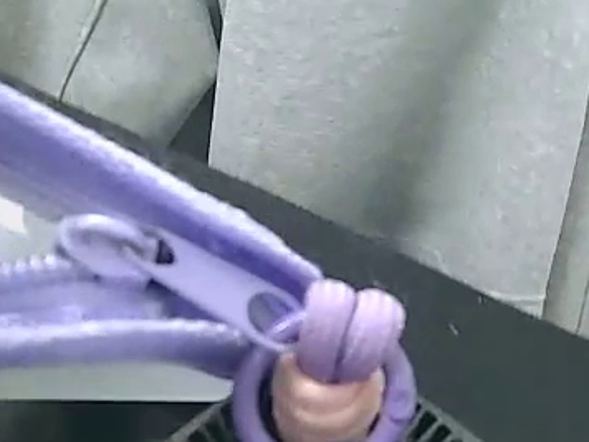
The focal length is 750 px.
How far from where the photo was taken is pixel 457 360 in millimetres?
324

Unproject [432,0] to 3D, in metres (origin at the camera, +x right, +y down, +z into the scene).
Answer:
(0.087, -0.138, 0.476)

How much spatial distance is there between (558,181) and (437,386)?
0.256m

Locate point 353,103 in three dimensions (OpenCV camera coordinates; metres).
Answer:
(0.040, -0.079, 0.510)

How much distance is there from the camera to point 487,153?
50.9cm

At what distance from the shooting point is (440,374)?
0.315 m

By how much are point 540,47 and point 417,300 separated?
21.2cm

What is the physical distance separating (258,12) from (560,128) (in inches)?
8.37

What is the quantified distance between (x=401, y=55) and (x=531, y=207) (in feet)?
0.466

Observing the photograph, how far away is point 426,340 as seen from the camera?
331 mm

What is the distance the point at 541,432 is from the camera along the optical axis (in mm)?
296

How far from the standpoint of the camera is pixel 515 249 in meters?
0.538

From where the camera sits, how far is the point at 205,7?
53.5 centimetres

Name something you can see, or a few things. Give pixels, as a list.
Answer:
- purple zipper pull cord (330, 374)

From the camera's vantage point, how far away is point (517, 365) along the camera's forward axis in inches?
12.82
